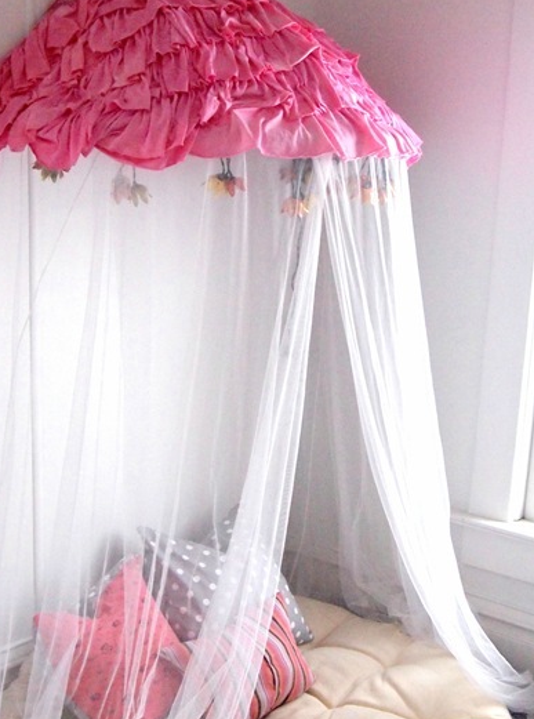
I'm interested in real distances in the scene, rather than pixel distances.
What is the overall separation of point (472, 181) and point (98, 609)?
1441 millimetres

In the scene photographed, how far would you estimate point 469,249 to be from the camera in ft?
9.17

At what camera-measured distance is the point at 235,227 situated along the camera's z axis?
209 cm

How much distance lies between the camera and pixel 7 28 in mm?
2285

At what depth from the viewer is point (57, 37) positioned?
83.1 inches

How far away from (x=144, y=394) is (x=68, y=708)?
2.32 feet

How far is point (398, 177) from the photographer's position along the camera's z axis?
2.36 metres

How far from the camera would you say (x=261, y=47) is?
81.7 inches

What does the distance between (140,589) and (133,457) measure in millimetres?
284

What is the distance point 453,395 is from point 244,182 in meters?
1.07

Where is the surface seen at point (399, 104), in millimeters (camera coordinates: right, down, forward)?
(354, -681, 2889)

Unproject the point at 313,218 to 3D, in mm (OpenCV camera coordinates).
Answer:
(93, -280, 2136)

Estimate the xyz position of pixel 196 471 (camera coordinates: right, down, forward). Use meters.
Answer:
(-0.15, 0.24, 2.23)

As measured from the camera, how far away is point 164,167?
6.28ft

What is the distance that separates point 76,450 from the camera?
2039 millimetres

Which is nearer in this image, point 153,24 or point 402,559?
point 153,24

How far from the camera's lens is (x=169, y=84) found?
76.8 inches

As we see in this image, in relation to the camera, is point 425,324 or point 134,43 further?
point 425,324

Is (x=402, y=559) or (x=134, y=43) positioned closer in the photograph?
(x=134, y=43)

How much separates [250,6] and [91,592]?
4.10 feet

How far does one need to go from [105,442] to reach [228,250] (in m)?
0.47
